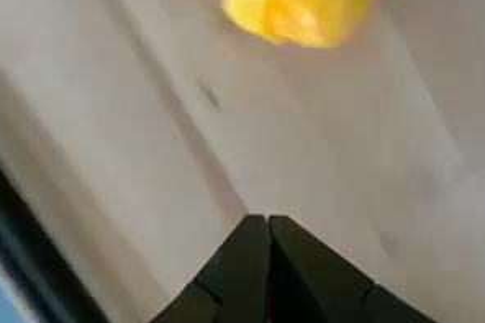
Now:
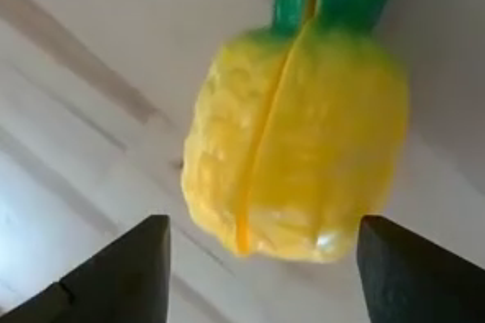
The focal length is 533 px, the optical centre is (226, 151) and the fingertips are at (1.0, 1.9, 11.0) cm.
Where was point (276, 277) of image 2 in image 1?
[207, 35]
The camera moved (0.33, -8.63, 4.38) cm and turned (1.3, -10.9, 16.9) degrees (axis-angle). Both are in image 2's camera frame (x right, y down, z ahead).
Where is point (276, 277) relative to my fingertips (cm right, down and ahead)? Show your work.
In image 1: (207, 35)
Lens distortion: small
Without the rotation = (207, 35) rotated by (-1.3, 10.9, -16.9) degrees = (276, 43)
Parallax in y = 43 - 277 = -234 px
Pixels from centre = 43 - 151 = -108 px
Depth = (focal length * move down - pixels from centre * move ahead) / parallax = (533 * (-8.63) - (-108) * 4.38) / (-234) = (-4599.79 - (-473.04)) / (-234) = -4126.75 / (-234) = 17.6 cm
Right of the camera = (x - centre x) * depth / focal length = (276 - 226) * 17.6 / 533 = 1.7 cm
Down from the camera = (y - centre y) * depth / focal length = (277 - 151) * 17.6 / 533 = 4.2 cm
From the fingertips = (right, down, depth) - fingertips = (1.7, 4.2, 17.6) - (1.0, 1.9, 11.0) = (0.7, 2.3, 6.6) cm
Between the fingers? no
